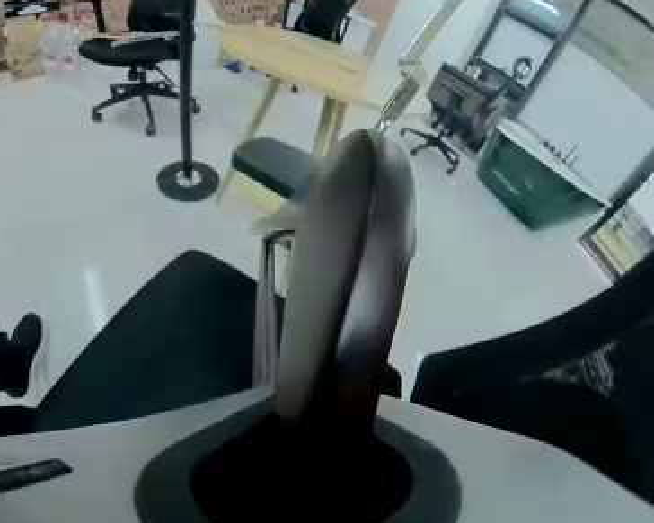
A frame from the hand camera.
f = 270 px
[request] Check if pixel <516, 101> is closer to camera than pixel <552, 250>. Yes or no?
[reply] No
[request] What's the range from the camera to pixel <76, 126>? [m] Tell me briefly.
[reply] Roughly 1.41 m.
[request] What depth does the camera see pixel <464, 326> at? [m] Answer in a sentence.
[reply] Pixel <464, 326> sits about 1.71 m away.
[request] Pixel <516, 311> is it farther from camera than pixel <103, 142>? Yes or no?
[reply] Yes
